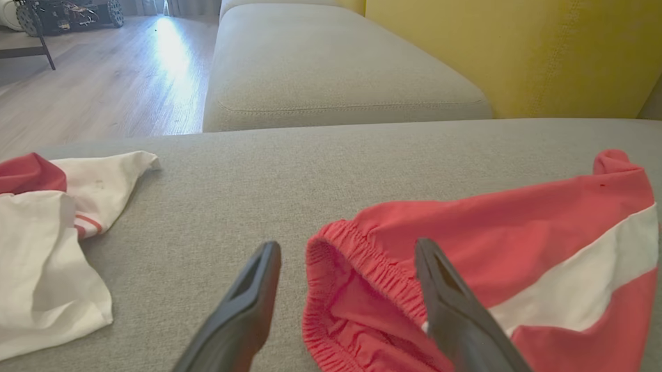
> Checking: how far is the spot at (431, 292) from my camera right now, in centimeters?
around 8 cm
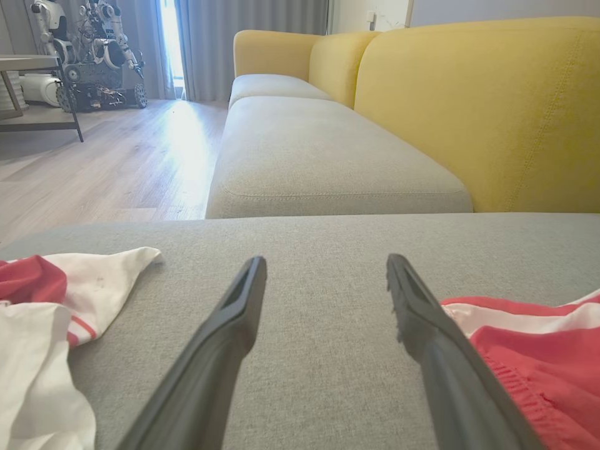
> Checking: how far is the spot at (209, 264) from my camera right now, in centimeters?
around 31 cm
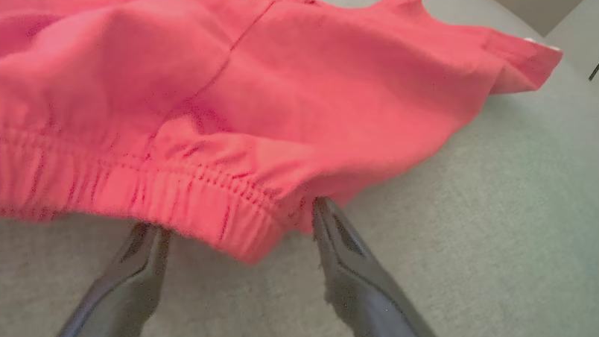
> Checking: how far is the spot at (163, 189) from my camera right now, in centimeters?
around 9 cm
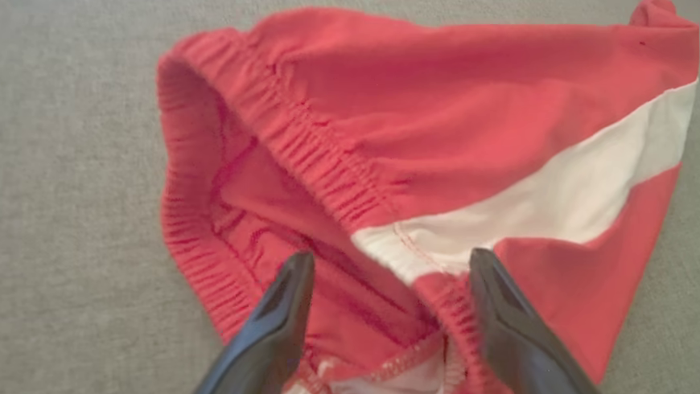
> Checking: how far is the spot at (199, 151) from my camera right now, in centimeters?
around 13 cm
